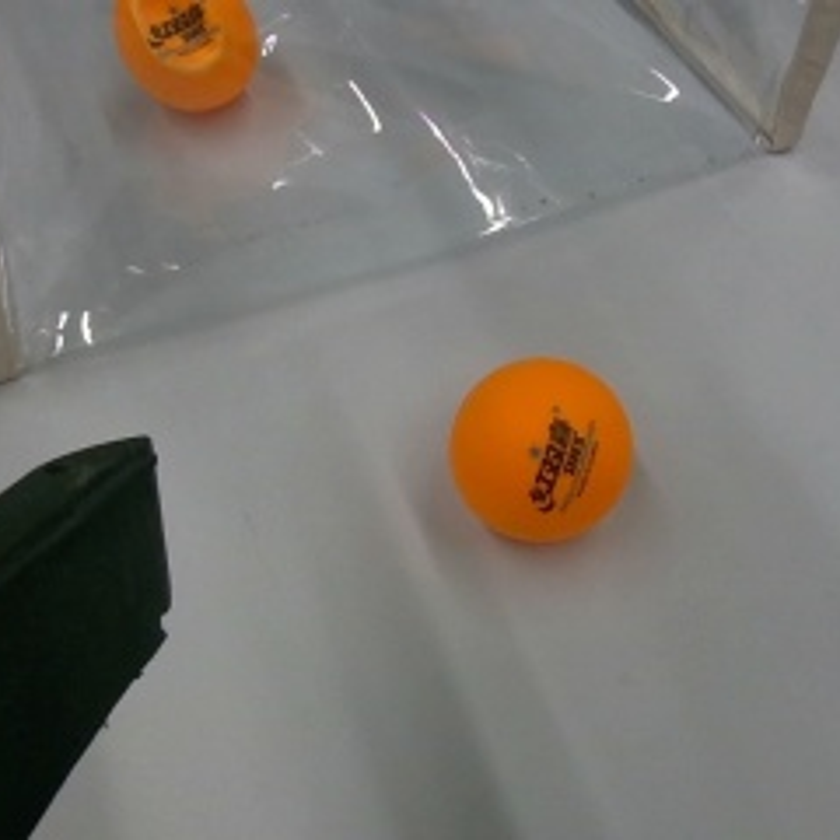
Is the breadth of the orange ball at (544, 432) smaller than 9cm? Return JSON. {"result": true}
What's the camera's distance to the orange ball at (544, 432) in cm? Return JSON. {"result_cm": 15}
